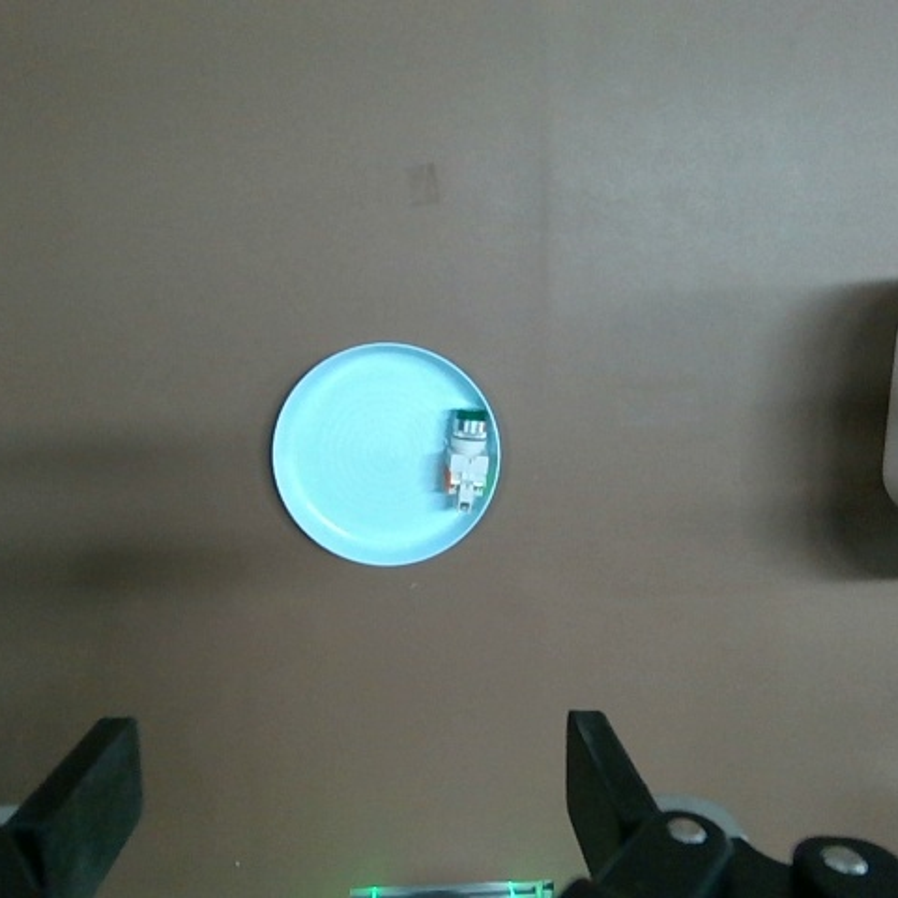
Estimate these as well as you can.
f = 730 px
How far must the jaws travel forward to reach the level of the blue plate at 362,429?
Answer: About 44.0 centimetres, forward only.
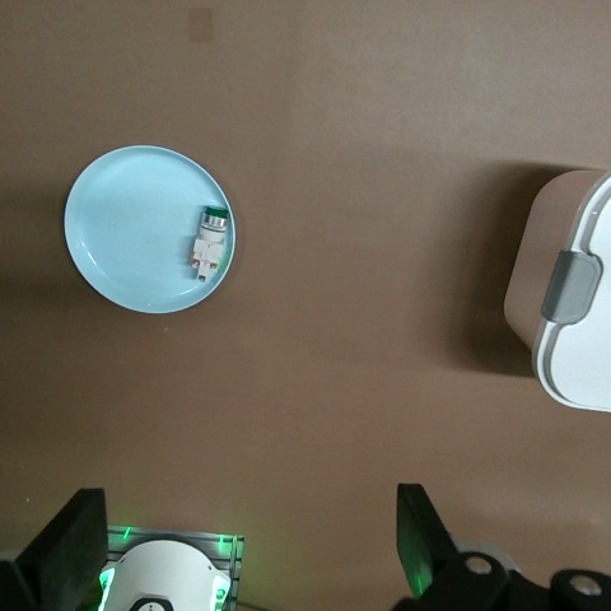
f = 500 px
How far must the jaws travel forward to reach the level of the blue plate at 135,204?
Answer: About 38.8 centimetres, forward only.
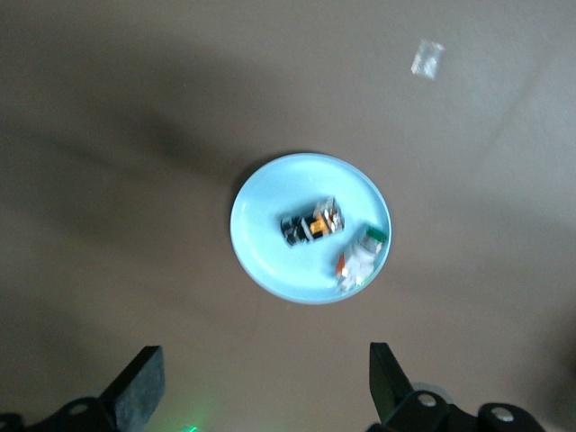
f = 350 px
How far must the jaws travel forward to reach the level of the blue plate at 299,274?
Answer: About 27.2 centimetres, forward only.
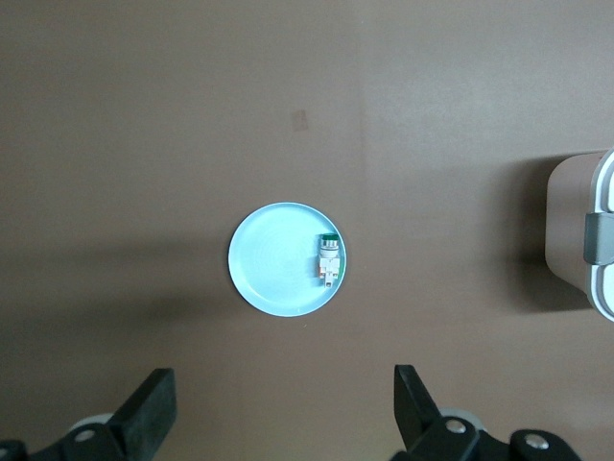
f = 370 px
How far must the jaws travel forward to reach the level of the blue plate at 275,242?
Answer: About 43.1 centimetres, forward only.
